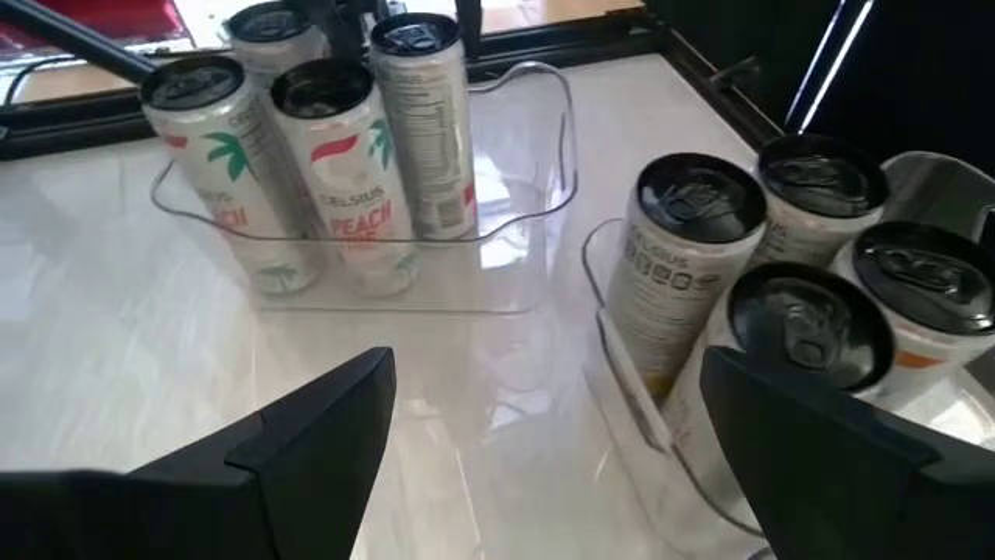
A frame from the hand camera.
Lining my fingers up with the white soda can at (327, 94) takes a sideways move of 107 millimeters to the left.
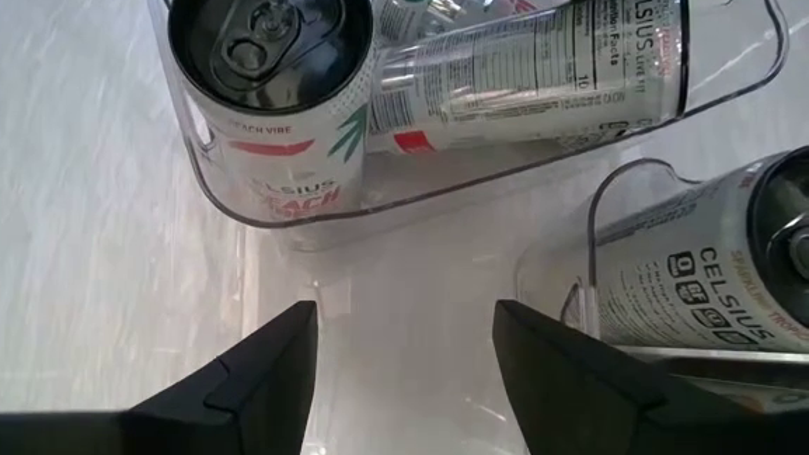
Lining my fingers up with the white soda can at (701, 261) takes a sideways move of 85 millimeters to the right.
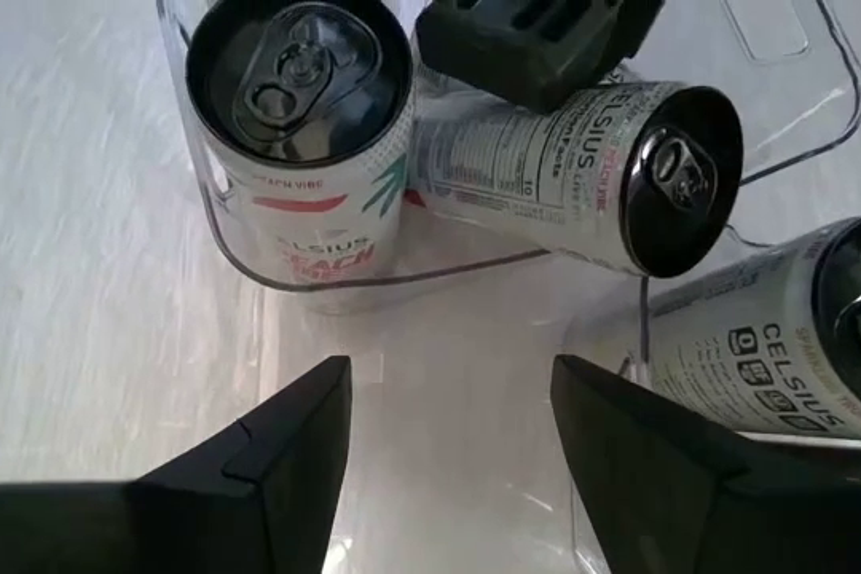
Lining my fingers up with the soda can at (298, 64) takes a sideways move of 37 millimeters to the left.
